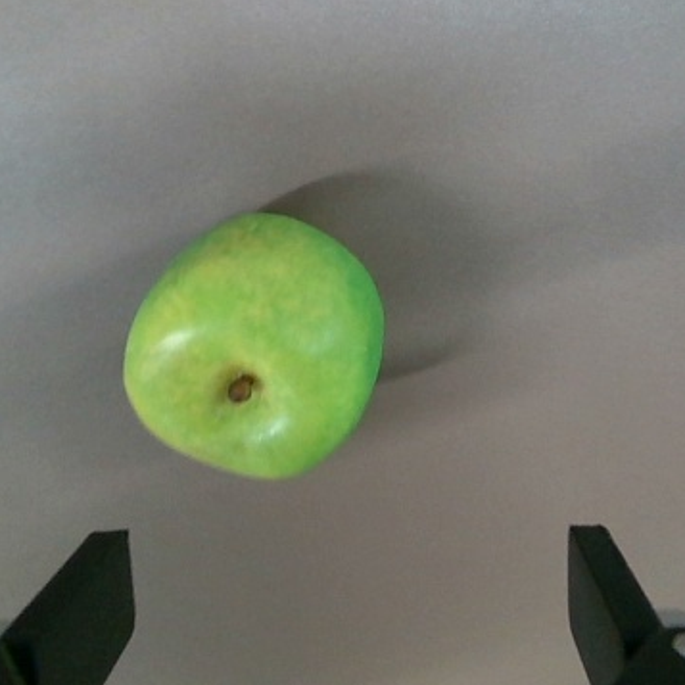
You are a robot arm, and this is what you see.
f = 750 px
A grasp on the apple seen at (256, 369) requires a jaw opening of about 0.073 m.
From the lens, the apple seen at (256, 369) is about 0.213 m away.
